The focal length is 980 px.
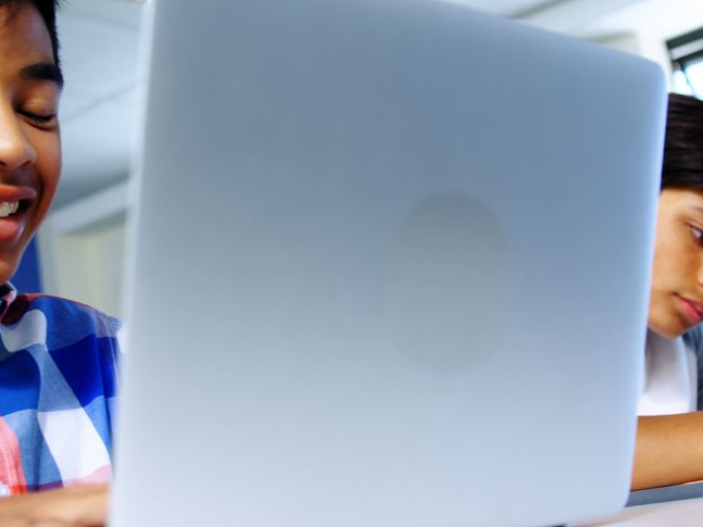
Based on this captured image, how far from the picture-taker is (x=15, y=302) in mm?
990

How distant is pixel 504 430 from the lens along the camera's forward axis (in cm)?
50

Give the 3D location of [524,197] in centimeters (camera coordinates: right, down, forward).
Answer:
(9, -3, 51)

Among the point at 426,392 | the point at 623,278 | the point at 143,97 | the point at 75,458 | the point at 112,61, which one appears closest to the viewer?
the point at 143,97

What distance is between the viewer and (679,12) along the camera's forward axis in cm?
432

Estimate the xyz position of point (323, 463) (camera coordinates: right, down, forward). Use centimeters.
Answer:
(-1, 9, 43)

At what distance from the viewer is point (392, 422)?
0.46 meters

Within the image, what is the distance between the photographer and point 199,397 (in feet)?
1.29

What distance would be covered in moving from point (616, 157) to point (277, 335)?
10.1 inches

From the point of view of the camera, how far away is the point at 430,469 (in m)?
0.47

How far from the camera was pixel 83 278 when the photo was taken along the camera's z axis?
6.65 meters

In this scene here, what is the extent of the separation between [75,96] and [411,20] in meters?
4.44

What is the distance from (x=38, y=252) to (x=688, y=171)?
17.6 ft

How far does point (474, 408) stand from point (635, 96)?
0.74 feet

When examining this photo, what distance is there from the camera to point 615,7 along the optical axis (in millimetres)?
4245

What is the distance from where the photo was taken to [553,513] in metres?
0.55

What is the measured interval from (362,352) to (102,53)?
408cm

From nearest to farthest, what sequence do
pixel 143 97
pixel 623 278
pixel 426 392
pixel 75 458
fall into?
pixel 143 97
pixel 426 392
pixel 623 278
pixel 75 458

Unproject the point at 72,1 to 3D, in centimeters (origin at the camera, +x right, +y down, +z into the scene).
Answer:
(-105, -98, 369)

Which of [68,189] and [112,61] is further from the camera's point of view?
[68,189]

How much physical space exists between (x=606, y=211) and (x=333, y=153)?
0.65 ft

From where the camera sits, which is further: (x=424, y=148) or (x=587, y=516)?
(x=587, y=516)

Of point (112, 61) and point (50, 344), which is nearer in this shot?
point (50, 344)
